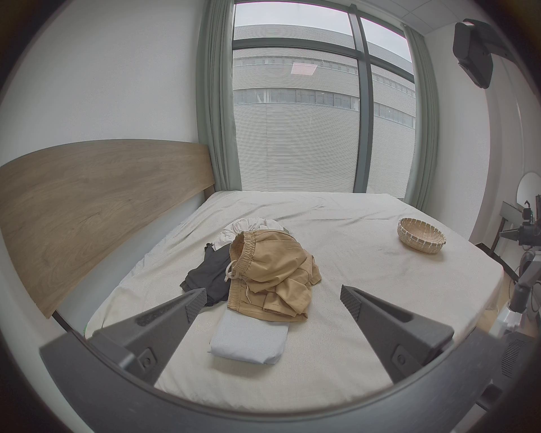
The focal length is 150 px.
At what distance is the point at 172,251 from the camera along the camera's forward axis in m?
0.529

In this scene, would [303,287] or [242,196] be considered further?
[242,196]

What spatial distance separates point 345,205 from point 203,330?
3.688ft

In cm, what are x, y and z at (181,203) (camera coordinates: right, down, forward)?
(-55.6, -8.1, 82.6)

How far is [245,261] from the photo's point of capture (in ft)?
1.073

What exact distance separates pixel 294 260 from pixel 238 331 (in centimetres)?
21.1

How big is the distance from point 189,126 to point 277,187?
102.8 centimetres

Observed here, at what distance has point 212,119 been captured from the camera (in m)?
1.128

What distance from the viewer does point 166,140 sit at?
741mm

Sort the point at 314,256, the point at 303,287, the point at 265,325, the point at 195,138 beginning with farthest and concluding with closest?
the point at 195,138, the point at 314,256, the point at 303,287, the point at 265,325

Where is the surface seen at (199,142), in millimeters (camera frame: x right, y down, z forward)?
(-675, -709, 1216)

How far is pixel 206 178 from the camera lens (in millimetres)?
1212

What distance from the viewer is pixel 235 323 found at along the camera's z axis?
273 millimetres

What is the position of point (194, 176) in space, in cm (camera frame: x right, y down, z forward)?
(-57.2, -30.3, 101.2)

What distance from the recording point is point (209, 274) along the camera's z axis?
1.277 feet

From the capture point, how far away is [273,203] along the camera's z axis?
3.514 ft

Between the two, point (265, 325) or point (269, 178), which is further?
point (269, 178)

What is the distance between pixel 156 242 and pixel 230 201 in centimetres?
62.2

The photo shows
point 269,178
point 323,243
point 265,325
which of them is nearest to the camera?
point 265,325

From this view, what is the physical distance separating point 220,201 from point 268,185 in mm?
592

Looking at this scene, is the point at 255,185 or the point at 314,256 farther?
the point at 255,185

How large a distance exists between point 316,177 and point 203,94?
140.6cm

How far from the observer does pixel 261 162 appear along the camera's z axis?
1449 millimetres
